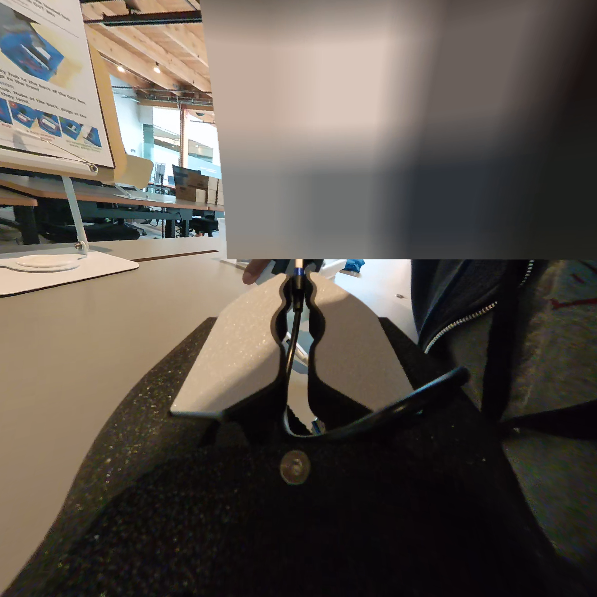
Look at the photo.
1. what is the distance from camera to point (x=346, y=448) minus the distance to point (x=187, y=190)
-254 cm.
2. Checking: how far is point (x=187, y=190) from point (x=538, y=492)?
303 cm.
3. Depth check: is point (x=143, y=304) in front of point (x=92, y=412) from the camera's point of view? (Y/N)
N.
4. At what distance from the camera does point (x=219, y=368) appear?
7 cm.
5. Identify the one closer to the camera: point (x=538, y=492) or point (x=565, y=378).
Point (x=565, y=378).
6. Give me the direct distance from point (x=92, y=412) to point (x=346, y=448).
22 cm.
